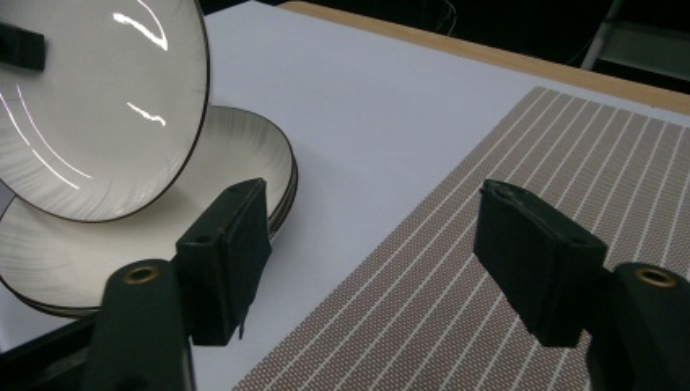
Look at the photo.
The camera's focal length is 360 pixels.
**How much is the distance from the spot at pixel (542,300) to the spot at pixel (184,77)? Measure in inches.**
8.5

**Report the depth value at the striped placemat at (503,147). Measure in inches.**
11.6

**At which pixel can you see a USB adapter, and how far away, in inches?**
USB adapter not visible.

